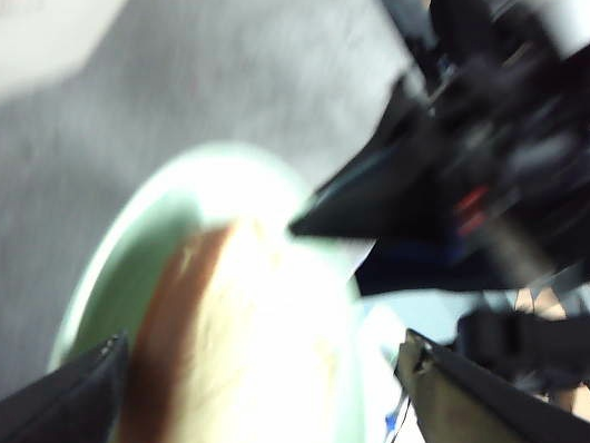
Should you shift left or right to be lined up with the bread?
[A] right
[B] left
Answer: [B]
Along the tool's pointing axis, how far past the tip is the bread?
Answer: 7 millimetres
